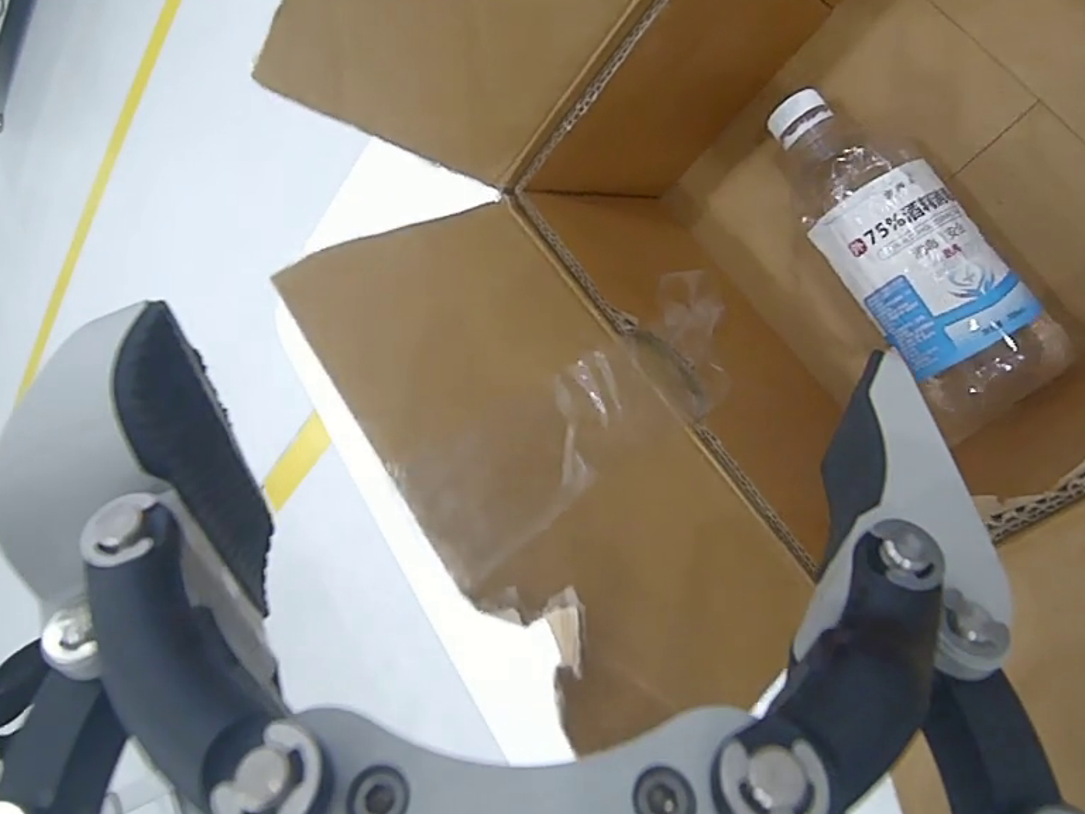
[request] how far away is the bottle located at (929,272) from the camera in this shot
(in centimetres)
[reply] 31.1
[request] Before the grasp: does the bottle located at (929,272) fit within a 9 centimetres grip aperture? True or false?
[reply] True
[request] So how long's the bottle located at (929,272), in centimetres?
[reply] 18.8
